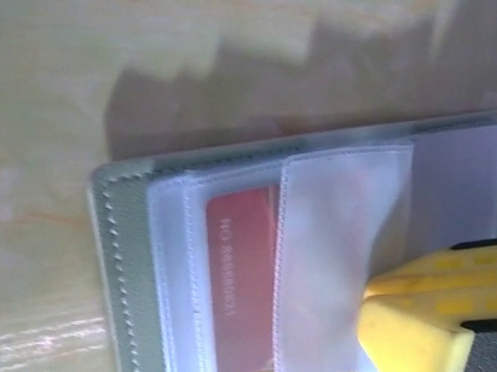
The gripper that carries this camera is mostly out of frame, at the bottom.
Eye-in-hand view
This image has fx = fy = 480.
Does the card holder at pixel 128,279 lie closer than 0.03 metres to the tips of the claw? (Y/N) N
